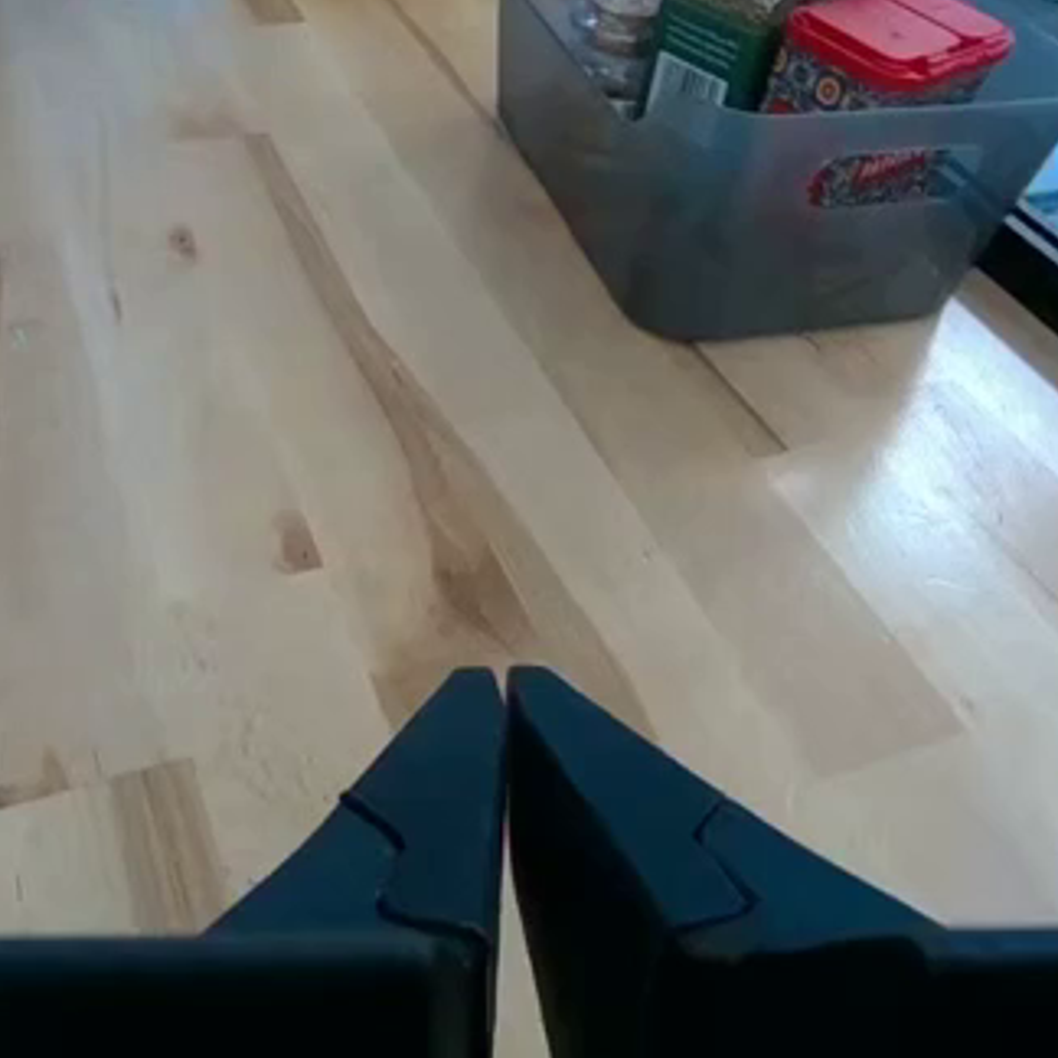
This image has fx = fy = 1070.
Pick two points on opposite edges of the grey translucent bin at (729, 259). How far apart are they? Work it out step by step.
True size ≈ 18.2 cm
Opposite edges: (519, 149), (1044, 154)
Size in pixels = √((1044 − 519)² + (154 − 149)²) = 525 px
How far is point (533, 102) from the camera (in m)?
0.40
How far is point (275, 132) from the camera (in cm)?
42.3
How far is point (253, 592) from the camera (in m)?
0.27
